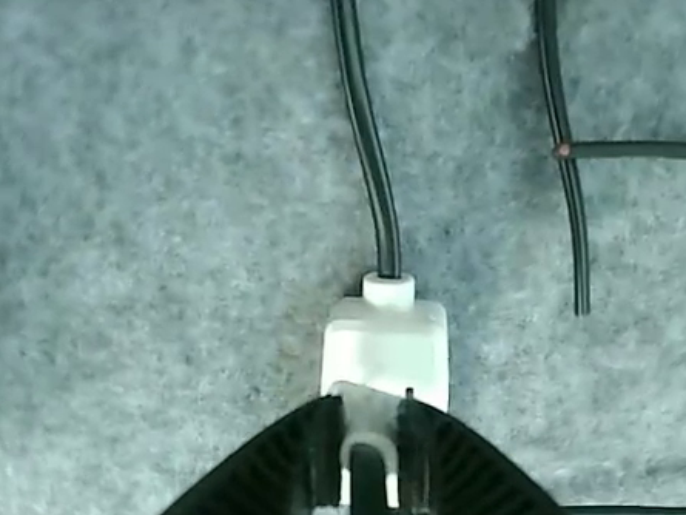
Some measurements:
Of the white collar at (370, 410) and the point at (564, 316), the one with the larger depth is the point at (564, 316).
Along the camera's viewing axis, the white block at (386, 347) is 6 inches out.
The point at (420, 225) is at a depth of 6 inches.
Of the point at (443, 56) and the point at (466, 352), the one with the larger depth is the point at (466, 352).
The picture puts the point at (642, 281) at a depth of 7 inches.
Judging by eye, the point at (145, 279) is 6 inches from the camera.
The distance between the camera and the point at (625, 249) comes out to 7 inches.
Measured point to point, the white collar at (370, 410) and the white block at (386, 347) are 1 inch apart.
